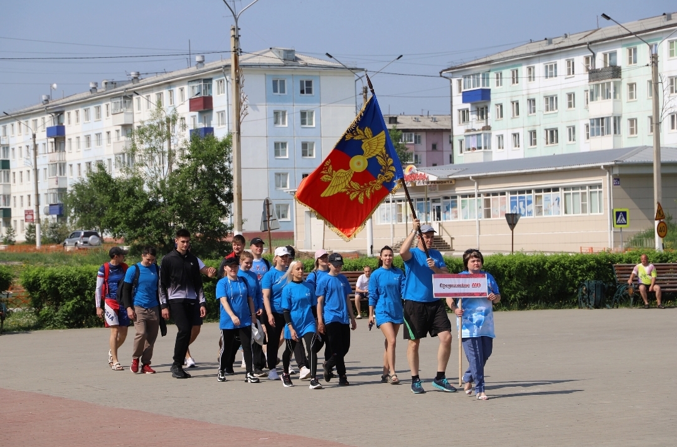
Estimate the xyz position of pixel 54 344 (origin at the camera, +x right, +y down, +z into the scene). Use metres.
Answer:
(-5.27, 2.25, 17.34)

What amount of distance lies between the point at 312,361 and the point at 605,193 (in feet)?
116

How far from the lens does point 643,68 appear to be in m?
66.6

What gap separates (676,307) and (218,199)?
87.3ft

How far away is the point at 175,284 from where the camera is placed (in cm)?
1264

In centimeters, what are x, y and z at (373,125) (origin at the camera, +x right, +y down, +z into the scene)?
(46, -129, 1226)

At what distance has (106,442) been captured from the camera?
26.3ft

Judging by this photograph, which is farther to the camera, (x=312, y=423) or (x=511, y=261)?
(x=511, y=261)

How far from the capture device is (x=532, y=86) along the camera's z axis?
75.6 metres

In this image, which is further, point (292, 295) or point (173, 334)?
point (173, 334)

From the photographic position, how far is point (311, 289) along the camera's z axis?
38.7ft

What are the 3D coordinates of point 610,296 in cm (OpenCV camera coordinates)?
(713, 191, 2448)

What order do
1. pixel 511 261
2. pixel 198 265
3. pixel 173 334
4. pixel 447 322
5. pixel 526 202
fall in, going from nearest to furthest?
pixel 447 322 → pixel 198 265 → pixel 173 334 → pixel 511 261 → pixel 526 202

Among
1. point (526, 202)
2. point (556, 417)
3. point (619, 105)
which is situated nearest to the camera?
point (556, 417)

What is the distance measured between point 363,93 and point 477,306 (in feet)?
90.3

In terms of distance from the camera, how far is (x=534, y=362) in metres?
13.5

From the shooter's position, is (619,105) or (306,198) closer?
(306,198)

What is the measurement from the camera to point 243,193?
77375mm

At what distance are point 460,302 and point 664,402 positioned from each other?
7.78 ft

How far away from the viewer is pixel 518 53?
7762cm

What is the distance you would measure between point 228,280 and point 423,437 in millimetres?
4850

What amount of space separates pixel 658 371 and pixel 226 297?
563 centimetres

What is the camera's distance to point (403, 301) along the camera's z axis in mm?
11086
